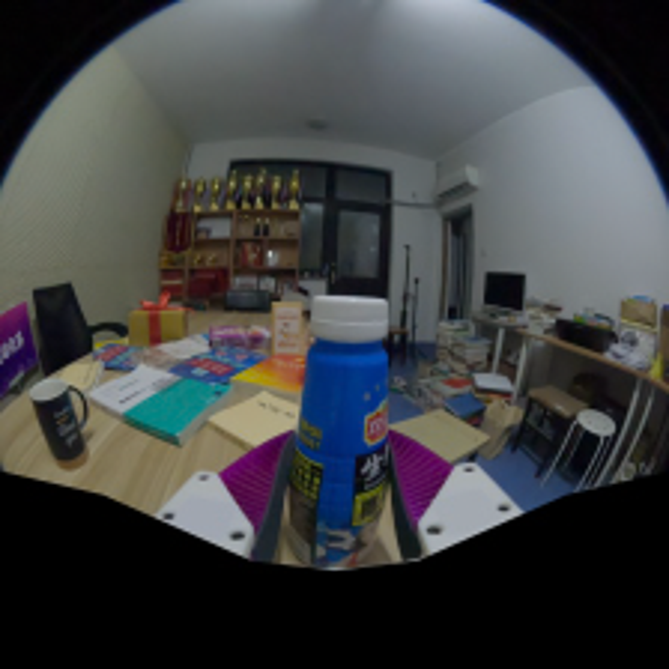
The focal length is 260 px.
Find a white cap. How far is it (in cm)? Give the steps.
Pixel: (347, 315)
Endpoints: (312, 319), (386, 319)
Span in pixels = 386 − 312 = 74 px
Physical span ≈ 3.3 cm
Distance = focal length × physical span / span in pixels = 260 × 3.3 / 74 = 11.6 cm
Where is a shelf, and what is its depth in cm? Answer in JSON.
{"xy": [240, 228], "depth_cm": 294.2}
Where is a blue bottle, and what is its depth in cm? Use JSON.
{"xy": [344, 428], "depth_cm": 10.6}
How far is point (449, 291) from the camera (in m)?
3.732
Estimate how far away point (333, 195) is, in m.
3.246
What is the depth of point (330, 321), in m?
0.110
